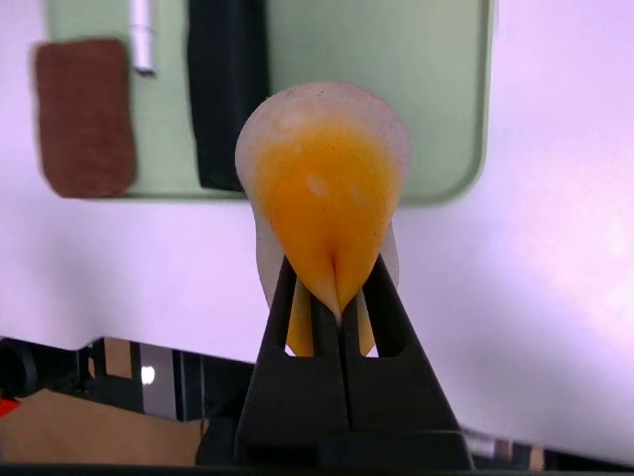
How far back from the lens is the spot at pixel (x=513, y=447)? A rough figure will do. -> About 32 cm.
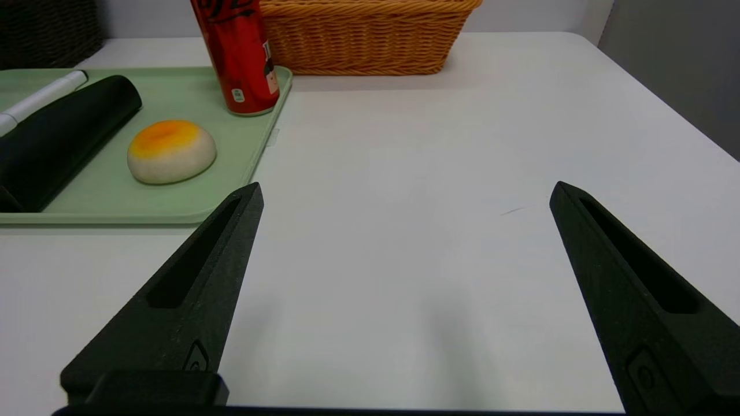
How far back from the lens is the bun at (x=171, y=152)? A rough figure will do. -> About 28 cm.
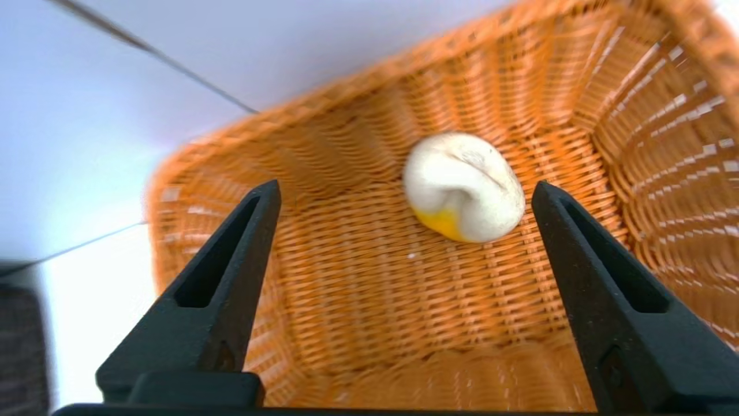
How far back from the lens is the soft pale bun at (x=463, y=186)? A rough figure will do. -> About 19 cm.
